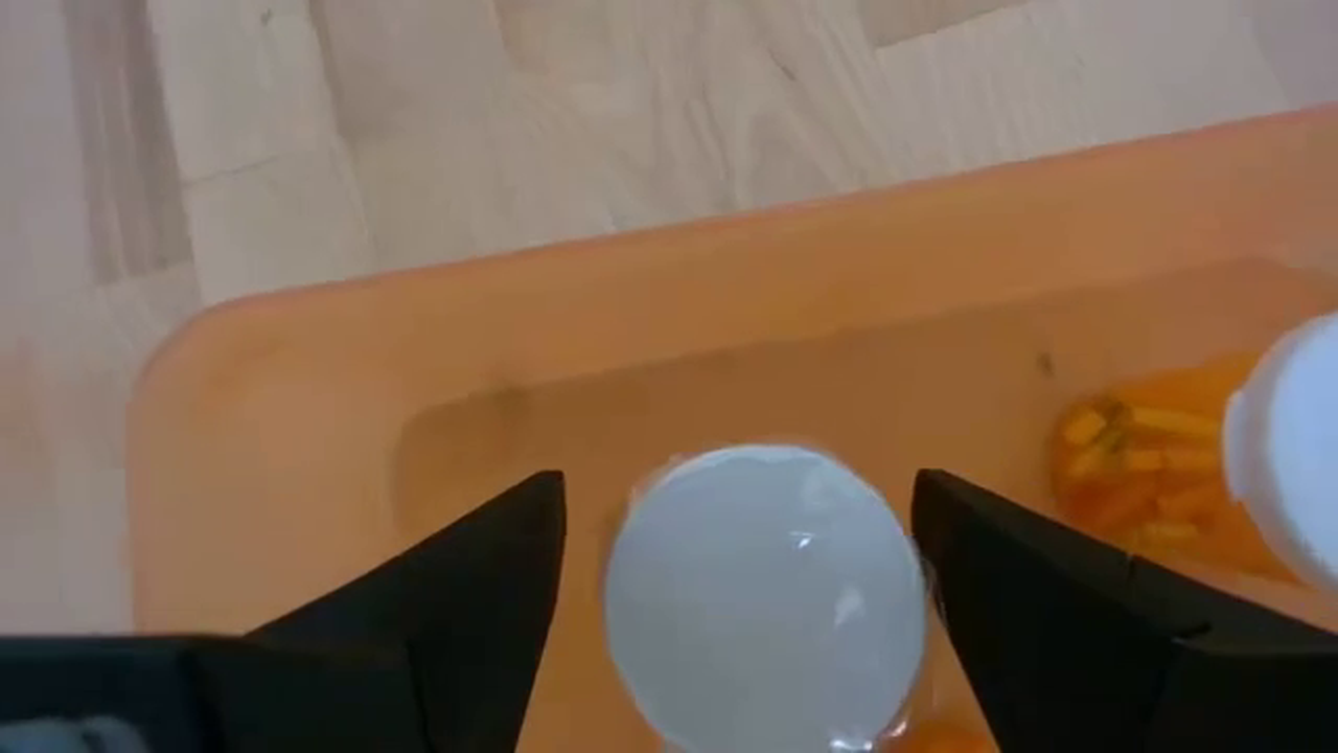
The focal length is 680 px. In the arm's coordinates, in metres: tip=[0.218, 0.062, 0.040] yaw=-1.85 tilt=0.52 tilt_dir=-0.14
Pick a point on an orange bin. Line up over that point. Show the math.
Orange bin: pixel (316, 356)
Spot straight below the gripper: (738, 492)
Gap right in the image ≈ -0.105 m
Gap up in the image ≈ 0.031 m
Image right, in the arm's axes = (cos(yaw), sin(yaw)) = (cos(-1.85), sin(-1.85)) = (-0.276, -0.961)
Image up, in the arm's axes = (-sin(yaw), cos(yaw)) = (0.961, -0.276)
Move = gap right × image right + gap up × image up = -0.105 × (-0.276, -0.961) + 0.031 × (0.961, -0.276) = (0.059, 0.092) m
Target = tip + move = (0.218, 0.062) + (0.059, 0.092) = (0.277, 0.154) m
Distance to move = √(0.059² + 0.092²) = 0.109 m
Lined up before the move (within 0.02 m)? 0.109 ≥ 0.02, so no
